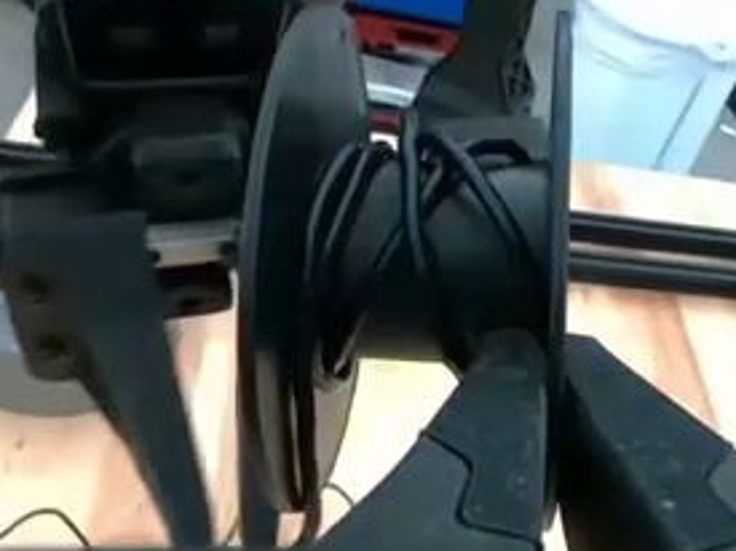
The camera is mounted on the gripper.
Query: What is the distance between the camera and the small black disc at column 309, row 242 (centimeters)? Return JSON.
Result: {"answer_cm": 12.3}
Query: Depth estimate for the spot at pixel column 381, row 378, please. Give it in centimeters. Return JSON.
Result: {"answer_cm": 58.5}
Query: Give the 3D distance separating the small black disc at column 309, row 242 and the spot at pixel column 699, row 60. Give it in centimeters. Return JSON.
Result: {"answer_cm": 175.2}
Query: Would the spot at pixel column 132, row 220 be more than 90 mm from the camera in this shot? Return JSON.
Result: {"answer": true}
